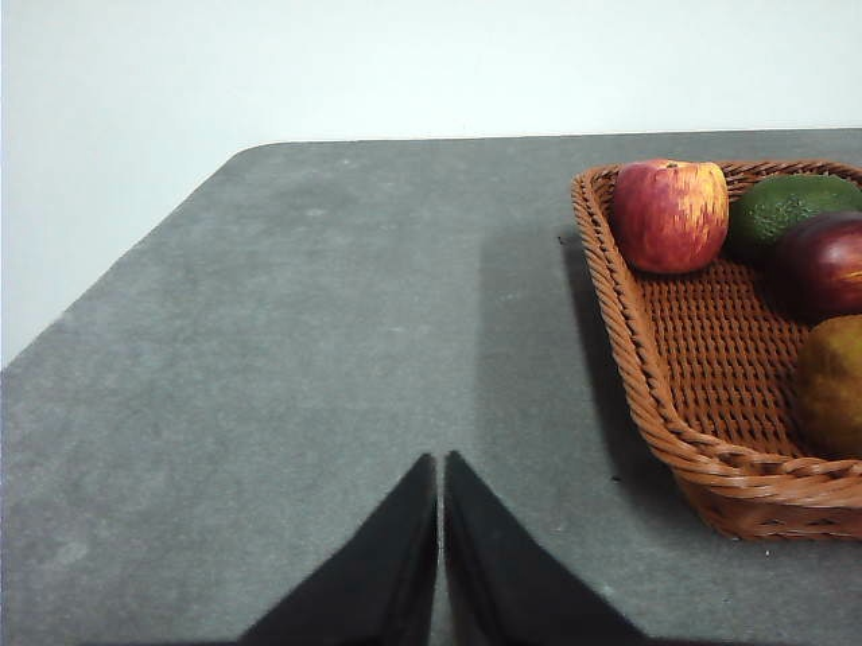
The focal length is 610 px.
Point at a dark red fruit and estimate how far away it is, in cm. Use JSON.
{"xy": [824, 264], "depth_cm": 31.6}
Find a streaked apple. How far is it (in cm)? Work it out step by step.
Pixel: (670, 214)
Opposite edges: (670, 160), (670, 273)
Size in the image = 273 − 160 = 113 px
True size ≈ 6.8 cm
Distance = focal length × true size / size in the image = 610 × 6.8 / 113 = 36.7 cm
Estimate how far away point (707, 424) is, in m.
0.281
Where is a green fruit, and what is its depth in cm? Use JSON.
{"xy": [788, 205], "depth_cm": 36.7}
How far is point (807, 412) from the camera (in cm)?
25.9
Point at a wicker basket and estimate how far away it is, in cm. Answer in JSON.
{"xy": [647, 390], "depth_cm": 22.7}
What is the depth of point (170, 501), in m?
0.268
